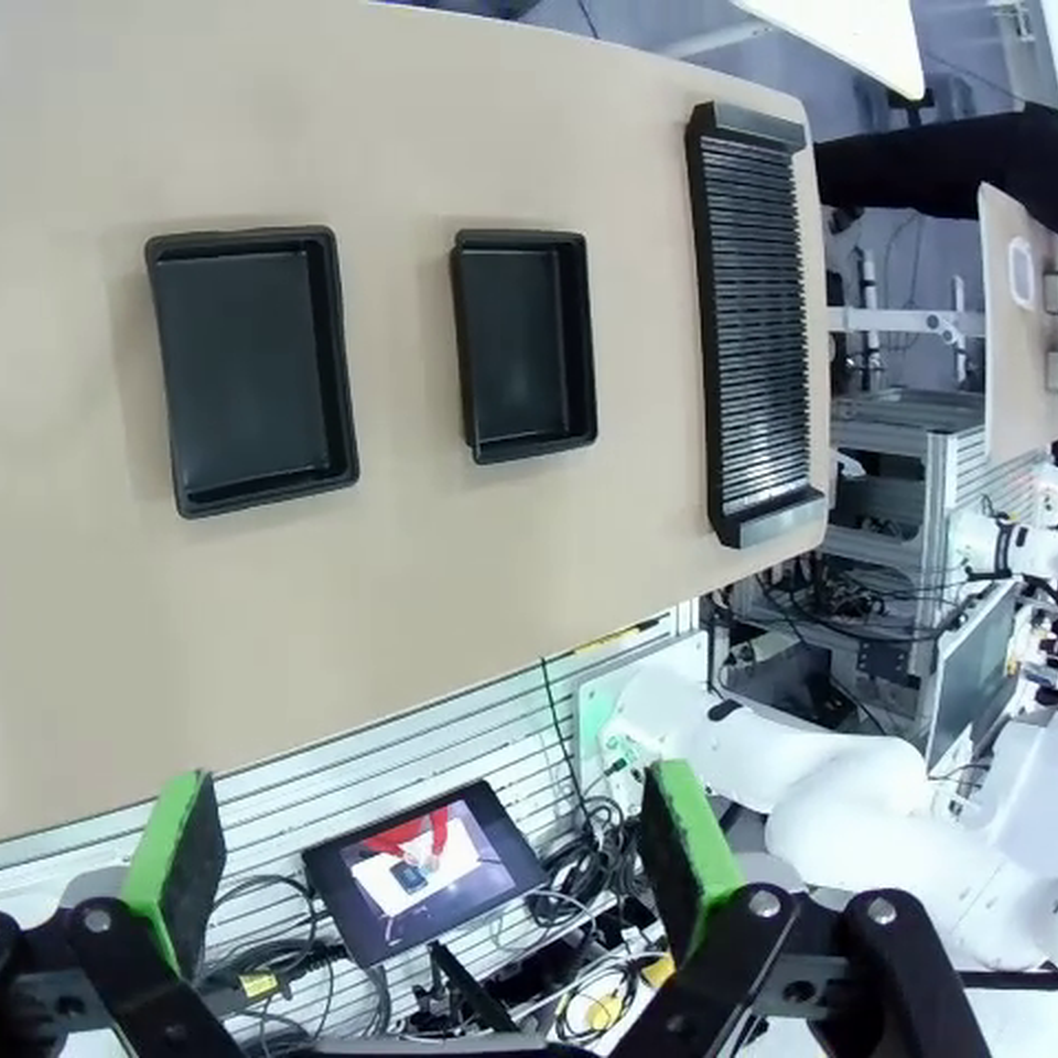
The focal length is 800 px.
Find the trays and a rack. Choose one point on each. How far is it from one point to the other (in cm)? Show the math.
Trays: pixel (250, 371), depth ≈ 55.6 cm
Rack: pixel (759, 320), depth ≈ 81.7 cm
Gap across the image ≈ 51.4 cm
Depth gap = 81.7 - 55.6 = 26.1 cm
Straight-line distance = sqrt(gap across the image^2 + depth gap^2) = sqrt(51.4^2 + 26.1^2) = 57.6 cm
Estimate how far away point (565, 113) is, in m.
0.653
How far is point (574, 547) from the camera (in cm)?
75.5
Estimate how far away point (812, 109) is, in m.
2.274
